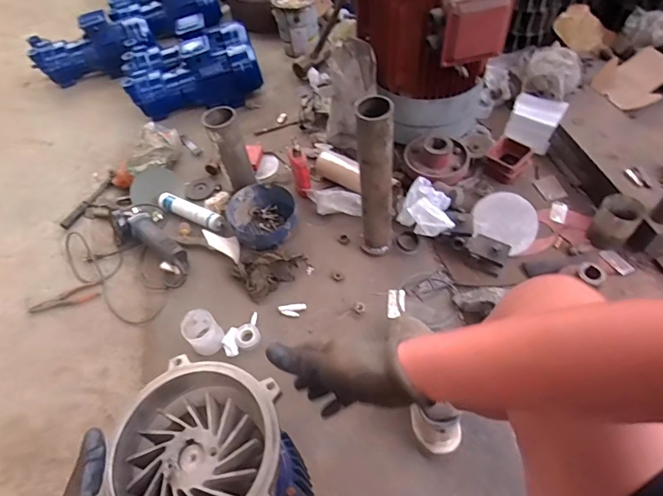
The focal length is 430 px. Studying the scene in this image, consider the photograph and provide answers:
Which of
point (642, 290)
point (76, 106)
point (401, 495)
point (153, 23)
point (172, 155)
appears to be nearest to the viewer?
point (401, 495)

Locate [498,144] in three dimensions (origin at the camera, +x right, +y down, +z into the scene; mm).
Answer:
(526, -327, 1366)

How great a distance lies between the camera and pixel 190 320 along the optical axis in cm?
105.1

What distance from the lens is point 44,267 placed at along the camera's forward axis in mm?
1287

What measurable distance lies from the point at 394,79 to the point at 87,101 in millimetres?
1383

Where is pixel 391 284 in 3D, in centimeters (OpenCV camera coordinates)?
(16.0, 9.8, 114.9)

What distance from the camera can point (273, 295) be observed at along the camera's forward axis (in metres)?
1.145

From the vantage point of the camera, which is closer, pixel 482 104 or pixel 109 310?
pixel 109 310

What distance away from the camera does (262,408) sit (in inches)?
19.49

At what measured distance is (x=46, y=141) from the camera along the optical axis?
1.717 meters

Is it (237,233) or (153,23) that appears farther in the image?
(153,23)

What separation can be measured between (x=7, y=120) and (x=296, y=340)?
66.62 inches

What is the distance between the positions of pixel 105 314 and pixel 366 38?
1.143m

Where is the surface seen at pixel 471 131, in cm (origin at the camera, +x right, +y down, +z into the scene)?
(48.6, -40.8, 150.7)

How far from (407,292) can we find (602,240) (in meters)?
0.544

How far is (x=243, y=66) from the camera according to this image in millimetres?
1621

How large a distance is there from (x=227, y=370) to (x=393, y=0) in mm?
1021

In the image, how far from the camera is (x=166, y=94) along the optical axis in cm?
161.4

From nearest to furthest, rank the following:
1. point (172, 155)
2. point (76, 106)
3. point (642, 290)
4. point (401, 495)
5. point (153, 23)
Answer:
1. point (401, 495)
2. point (642, 290)
3. point (172, 155)
4. point (76, 106)
5. point (153, 23)

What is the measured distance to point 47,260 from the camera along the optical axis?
4.280ft

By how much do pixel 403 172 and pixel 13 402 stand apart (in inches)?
47.84

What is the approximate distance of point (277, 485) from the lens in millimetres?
571
